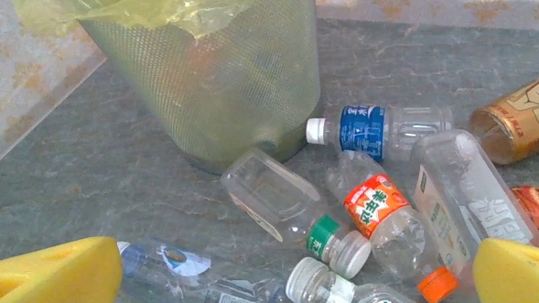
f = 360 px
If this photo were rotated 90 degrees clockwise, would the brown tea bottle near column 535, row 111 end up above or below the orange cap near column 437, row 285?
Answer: below
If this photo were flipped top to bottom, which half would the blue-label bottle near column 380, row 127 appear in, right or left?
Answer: right
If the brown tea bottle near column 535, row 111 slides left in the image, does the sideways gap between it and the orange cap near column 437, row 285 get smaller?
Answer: yes
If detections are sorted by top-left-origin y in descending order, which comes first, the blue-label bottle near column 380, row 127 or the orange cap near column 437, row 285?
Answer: the orange cap
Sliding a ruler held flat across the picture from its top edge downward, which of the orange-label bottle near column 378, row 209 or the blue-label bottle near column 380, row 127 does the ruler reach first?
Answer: the blue-label bottle
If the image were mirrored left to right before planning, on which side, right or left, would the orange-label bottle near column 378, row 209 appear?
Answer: left
